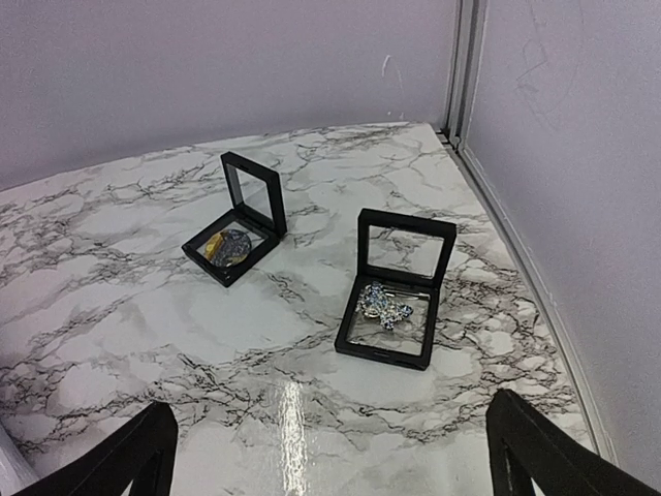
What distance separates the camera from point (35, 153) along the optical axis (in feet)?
1.54

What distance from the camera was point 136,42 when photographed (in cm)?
38.2

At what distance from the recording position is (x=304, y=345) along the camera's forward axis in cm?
26.0

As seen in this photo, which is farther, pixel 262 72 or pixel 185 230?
pixel 262 72

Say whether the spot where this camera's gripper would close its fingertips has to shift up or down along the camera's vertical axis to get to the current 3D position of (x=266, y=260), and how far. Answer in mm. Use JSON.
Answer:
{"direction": "up", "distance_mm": 37}

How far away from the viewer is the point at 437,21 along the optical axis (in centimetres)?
39.7

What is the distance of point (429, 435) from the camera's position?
206 mm

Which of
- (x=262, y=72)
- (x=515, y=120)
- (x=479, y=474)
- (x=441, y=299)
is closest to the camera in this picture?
(x=479, y=474)

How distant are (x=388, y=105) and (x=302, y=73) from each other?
135 mm

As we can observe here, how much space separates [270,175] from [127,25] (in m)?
0.33

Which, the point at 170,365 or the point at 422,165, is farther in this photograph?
the point at 422,165

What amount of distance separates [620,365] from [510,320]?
0.11 metres

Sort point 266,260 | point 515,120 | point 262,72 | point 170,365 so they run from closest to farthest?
1. point 170,365
2. point 266,260
3. point 515,120
4. point 262,72

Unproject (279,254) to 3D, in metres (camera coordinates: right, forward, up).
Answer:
(-0.039, 0.325, -0.009)

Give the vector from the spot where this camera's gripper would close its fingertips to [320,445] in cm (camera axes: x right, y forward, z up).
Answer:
(-0.2, 11.3, -7.9)

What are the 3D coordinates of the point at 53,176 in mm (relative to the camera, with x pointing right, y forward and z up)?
(-459, 480, 117)

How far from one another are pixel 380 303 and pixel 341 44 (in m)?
0.34

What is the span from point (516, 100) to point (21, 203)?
0.73 meters

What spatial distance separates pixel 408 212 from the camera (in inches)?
13.91

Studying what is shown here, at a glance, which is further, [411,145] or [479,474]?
[411,145]

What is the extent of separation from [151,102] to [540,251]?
1.772 ft

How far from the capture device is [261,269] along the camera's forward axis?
1.029 feet

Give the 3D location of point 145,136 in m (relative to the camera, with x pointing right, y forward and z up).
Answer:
(-0.273, 0.486, 0.166)

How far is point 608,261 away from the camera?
23.1 centimetres

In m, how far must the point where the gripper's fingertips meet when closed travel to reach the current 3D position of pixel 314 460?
0.14

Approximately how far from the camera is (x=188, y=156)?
0.46 m

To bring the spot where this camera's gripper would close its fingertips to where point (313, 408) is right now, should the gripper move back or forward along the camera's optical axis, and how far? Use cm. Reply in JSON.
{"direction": "forward", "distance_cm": 13.2}
